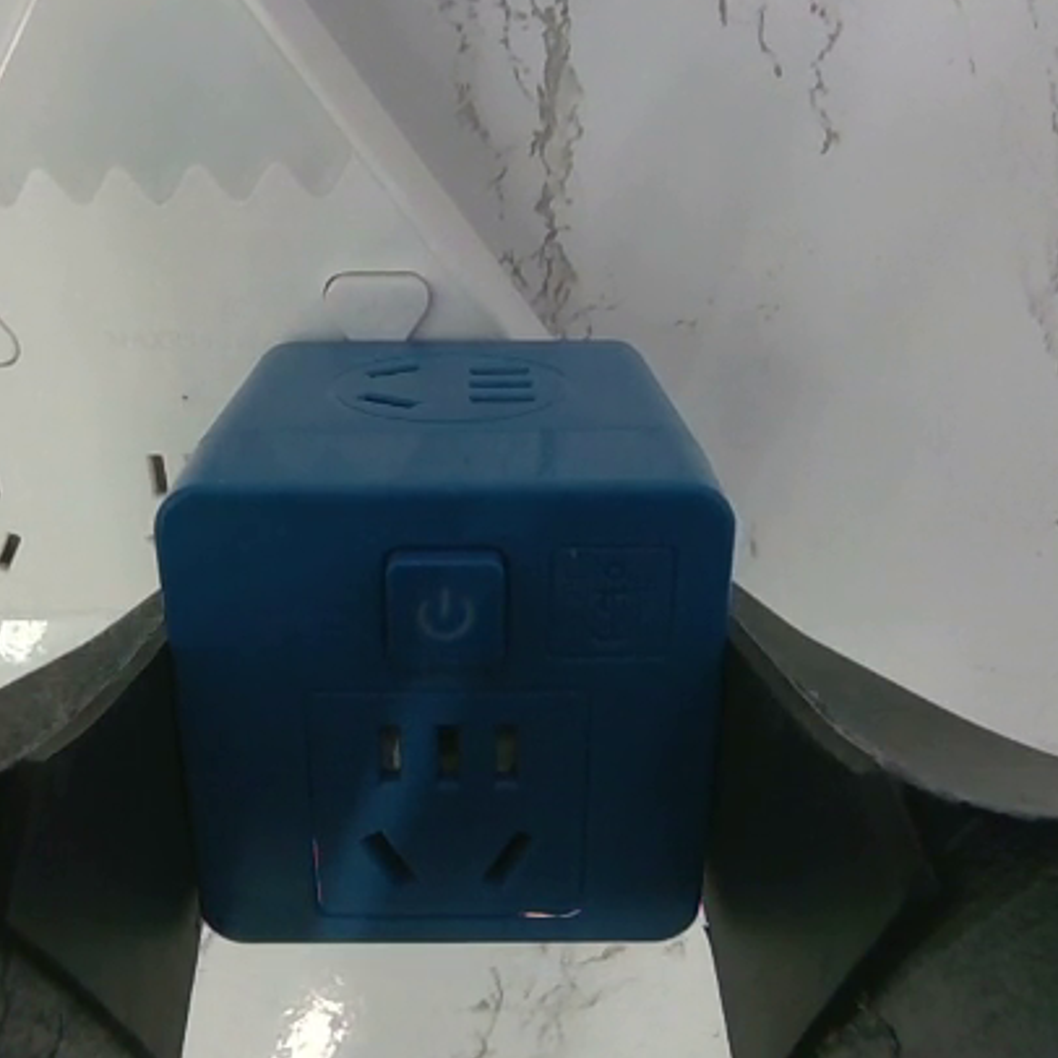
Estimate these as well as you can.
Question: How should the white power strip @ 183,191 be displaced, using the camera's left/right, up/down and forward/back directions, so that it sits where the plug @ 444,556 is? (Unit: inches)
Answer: 1.7 in to the right, 2.0 in down, 2.3 in back

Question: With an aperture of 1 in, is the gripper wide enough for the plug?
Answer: no

